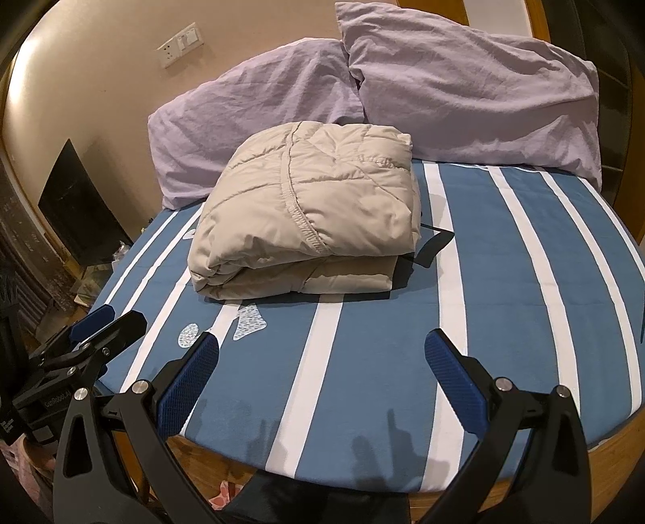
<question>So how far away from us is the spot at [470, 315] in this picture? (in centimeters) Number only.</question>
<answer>21.1</answer>
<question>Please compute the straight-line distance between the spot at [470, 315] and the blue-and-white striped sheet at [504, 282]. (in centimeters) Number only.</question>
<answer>6.4</answer>
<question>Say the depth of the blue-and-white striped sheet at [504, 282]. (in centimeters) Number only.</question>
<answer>22.0</answer>
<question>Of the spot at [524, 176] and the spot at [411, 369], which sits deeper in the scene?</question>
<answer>spot at [524, 176]</answer>
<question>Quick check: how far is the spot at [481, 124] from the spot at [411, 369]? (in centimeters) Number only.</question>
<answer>43.2</answer>
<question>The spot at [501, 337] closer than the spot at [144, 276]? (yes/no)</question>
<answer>yes</answer>
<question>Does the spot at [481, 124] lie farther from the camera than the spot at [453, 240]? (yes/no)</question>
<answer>yes</answer>
